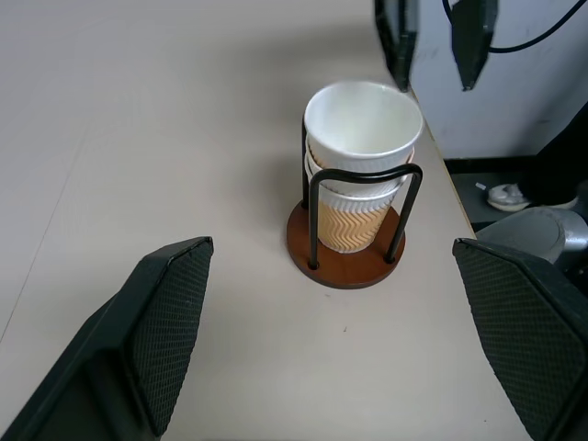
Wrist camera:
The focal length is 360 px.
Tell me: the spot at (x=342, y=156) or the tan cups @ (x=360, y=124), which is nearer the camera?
The spot at (x=342, y=156).
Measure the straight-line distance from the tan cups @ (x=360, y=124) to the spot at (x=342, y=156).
5.7 cm.
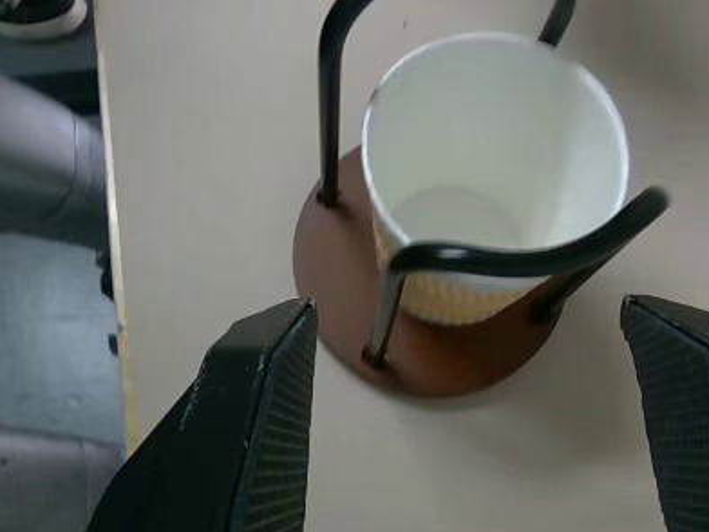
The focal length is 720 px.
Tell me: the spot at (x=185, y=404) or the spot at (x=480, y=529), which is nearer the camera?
The spot at (x=185, y=404).
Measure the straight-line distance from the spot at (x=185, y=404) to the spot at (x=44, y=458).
35.3 cm.
